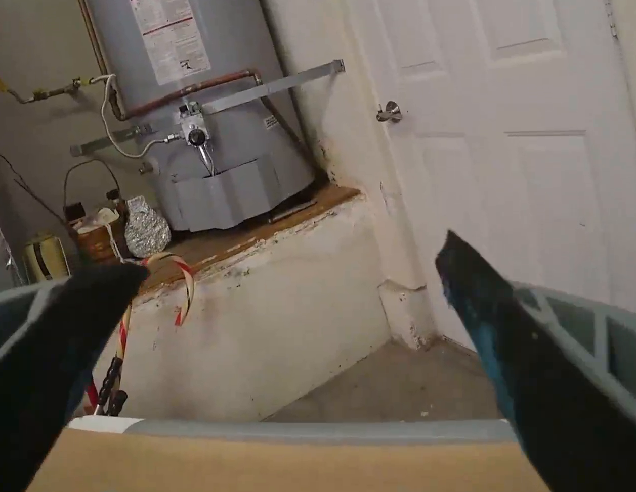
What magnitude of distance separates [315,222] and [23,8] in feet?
4.806

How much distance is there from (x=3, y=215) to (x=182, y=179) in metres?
0.605

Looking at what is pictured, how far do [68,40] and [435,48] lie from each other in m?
1.505

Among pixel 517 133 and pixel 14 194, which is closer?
pixel 517 133

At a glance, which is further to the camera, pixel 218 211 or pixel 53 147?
pixel 53 147

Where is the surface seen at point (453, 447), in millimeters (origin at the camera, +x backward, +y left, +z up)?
(-435, -114, -171)

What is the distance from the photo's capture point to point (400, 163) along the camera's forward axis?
1.612m

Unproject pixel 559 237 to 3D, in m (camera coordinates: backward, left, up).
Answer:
(-1.195, -0.585, 0.011)

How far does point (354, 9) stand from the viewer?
1.432 meters

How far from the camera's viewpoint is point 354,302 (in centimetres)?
186.3

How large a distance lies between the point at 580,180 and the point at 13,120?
1.971 metres

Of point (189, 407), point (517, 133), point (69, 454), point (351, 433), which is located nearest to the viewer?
point (351, 433)

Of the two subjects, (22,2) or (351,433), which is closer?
(351,433)

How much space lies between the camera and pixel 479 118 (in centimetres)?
123.5

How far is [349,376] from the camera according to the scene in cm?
186.3

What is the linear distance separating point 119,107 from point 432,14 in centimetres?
111.8

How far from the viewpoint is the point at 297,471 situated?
45.7cm

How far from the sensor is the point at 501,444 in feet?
1.386

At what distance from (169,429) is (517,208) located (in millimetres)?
1028

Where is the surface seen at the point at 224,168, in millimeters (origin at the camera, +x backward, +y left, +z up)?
(-1614, 309, 249)

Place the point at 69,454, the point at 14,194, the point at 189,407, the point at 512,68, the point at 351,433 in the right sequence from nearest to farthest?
1. the point at 351,433
2. the point at 69,454
3. the point at 512,68
4. the point at 189,407
5. the point at 14,194

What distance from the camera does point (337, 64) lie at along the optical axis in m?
1.568

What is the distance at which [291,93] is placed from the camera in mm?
1917
